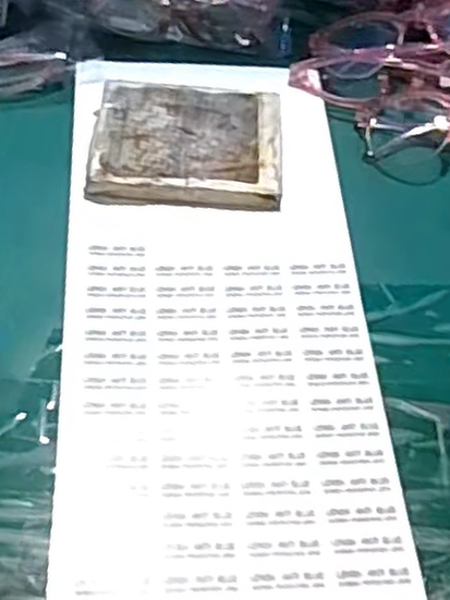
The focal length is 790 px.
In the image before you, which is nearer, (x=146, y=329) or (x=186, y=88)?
(x=146, y=329)

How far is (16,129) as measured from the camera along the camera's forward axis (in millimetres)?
425

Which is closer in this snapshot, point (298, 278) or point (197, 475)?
point (197, 475)

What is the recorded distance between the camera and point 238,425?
1.133 ft

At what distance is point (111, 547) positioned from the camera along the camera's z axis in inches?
12.24

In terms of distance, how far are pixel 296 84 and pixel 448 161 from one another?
98 mm

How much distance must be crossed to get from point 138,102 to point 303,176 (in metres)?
0.099

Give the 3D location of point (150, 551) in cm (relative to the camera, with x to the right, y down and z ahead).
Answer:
(-2.9, 9.5, 31.1)

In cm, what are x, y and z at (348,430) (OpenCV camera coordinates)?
(5.2, 5.5, 34.6)

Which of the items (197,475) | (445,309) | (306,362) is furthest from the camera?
(445,309)

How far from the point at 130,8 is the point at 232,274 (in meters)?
0.208

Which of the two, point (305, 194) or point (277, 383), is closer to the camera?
point (277, 383)

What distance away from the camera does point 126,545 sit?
0.312 meters

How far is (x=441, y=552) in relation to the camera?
0.335 meters

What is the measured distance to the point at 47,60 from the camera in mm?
449

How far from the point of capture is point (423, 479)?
0.349 m

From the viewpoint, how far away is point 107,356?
0.355 metres

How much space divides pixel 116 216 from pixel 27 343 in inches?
3.16

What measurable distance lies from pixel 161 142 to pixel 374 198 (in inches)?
4.62

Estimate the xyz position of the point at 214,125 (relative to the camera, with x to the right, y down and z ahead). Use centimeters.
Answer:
(-0.6, -9.5, 42.2)

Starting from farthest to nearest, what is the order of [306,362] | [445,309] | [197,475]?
[445,309]
[306,362]
[197,475]

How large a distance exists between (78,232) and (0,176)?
0.184ft

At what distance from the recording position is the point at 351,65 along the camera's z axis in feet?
1.515
